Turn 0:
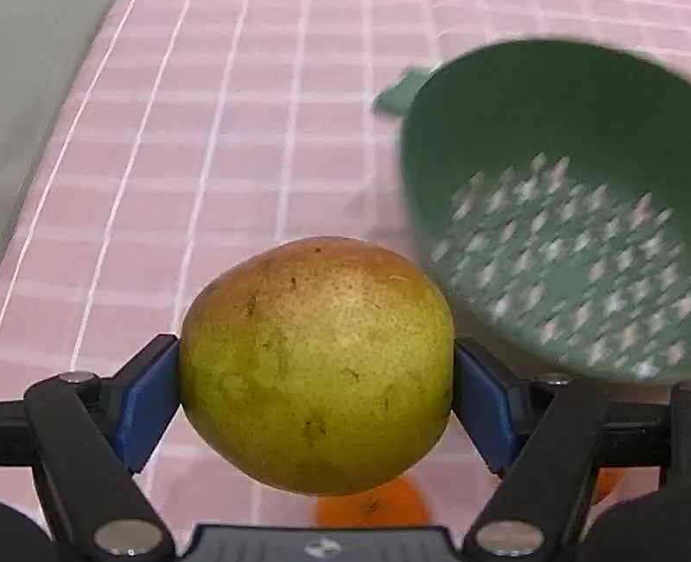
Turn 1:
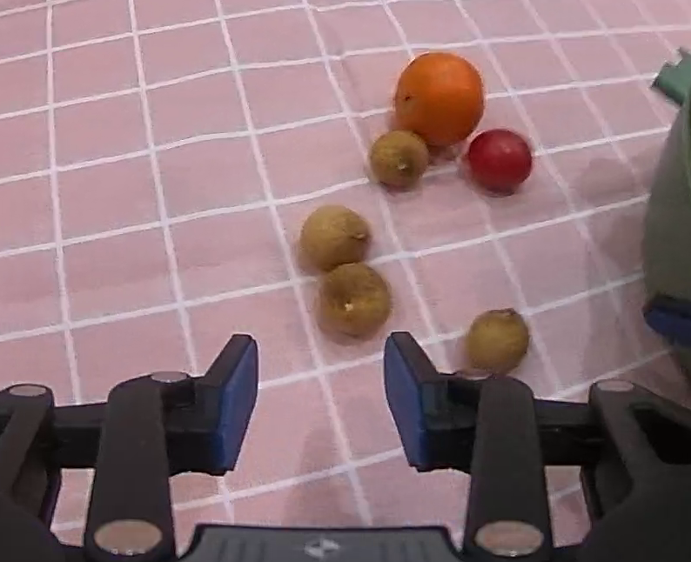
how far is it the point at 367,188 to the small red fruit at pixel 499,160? 62 millimetres
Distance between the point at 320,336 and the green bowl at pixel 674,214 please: 147 millimetres
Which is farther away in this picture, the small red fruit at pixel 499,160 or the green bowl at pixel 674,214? The small red fruit
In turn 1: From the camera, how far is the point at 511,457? 81 millimetres
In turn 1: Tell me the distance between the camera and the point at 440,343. 266 millimetres
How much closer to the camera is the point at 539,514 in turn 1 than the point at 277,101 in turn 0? 354 millimetres
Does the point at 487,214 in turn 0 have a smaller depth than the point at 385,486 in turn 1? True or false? False
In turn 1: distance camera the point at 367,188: 294 millimetres
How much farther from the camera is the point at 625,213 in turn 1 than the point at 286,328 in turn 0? 187 millimetres
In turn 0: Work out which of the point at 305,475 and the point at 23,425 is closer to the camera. The point at 23,425
